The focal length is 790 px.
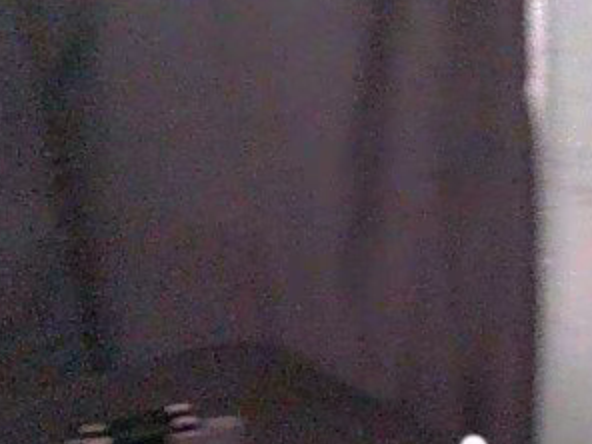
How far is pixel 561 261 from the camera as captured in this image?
34.16 inches

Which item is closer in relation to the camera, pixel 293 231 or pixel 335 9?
pixel 335 9

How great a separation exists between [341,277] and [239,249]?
0.117m

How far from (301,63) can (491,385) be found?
0.420 meters

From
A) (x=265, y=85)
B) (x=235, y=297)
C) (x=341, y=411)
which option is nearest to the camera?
(x=341, y=411)

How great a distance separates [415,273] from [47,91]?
416mm

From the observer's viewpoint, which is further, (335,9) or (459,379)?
(459,379)

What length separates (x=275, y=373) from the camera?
79.4 cm

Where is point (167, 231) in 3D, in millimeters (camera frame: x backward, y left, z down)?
(-833, 128, 11)

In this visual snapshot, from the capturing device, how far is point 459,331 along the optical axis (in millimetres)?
899

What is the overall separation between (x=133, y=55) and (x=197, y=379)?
0.314 metres

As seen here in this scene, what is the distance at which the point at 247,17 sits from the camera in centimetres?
79.9

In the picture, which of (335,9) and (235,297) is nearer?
(335,9)

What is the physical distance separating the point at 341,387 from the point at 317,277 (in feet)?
0.554

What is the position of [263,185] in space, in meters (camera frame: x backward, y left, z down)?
(-0.849, 0.032, -0.037)

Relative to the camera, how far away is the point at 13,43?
733 millimetres

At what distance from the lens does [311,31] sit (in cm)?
81.6

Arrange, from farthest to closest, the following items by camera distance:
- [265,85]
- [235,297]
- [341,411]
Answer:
[235,297]
[265,85]
[341,411]

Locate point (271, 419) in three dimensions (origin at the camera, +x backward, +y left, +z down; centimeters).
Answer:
(-69.0, 2.1, 17.4)

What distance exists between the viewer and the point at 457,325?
0.899 meters

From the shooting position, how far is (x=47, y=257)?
0.785 meters

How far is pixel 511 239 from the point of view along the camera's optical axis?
0.853 meters

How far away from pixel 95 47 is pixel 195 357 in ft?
1.055
